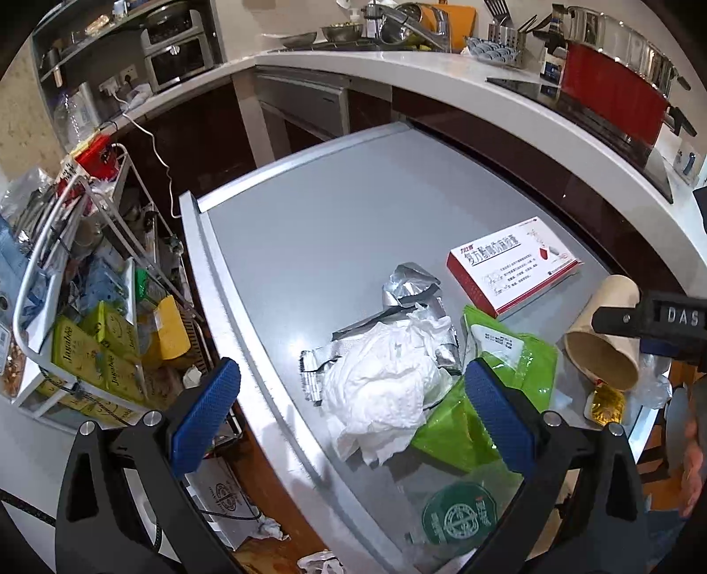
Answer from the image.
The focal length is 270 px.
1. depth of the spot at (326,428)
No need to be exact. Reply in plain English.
17 centimeters.
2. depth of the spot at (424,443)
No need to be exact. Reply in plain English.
13 centimeters.
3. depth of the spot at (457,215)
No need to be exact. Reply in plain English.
27 centimeters.
